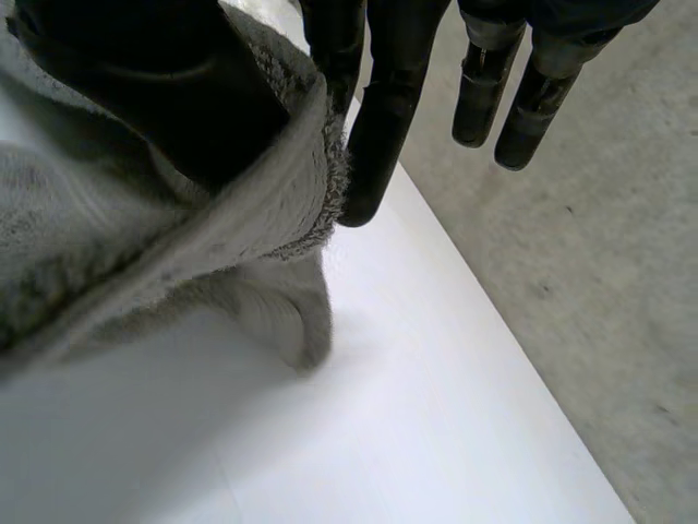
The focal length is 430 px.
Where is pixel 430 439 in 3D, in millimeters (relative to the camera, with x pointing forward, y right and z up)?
(401, 80, -169)

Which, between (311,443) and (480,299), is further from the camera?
(480,299)

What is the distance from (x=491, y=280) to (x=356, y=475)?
433mm

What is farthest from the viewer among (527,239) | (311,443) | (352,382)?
(527,239)

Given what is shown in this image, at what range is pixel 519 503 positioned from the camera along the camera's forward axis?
431 mm

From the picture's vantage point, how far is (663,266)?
1.777 feet

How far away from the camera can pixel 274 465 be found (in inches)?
10.97

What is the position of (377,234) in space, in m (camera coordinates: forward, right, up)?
(0.574, 0.043, 0.032)

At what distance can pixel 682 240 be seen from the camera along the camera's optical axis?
532 millimetres

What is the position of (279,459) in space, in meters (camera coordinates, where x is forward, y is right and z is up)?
(0.284, -0.043, -0.133)

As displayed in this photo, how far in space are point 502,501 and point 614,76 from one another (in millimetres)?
551

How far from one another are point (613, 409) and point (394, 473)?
1.294ft

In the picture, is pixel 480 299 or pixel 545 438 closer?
pixel 545 438

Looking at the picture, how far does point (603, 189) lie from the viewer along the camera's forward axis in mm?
582

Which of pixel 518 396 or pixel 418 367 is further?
pixel 518 396

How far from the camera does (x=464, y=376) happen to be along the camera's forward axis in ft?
1.665

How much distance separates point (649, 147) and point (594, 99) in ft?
0.321

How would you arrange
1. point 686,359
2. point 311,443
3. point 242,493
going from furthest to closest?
point 686,359, point 311,443, point 242,493

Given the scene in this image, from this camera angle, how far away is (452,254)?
66.9 cm

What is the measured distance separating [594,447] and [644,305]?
0.675 feet

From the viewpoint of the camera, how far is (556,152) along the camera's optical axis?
61.7cm

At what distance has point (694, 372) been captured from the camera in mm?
523

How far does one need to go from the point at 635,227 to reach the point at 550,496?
0.352 meters
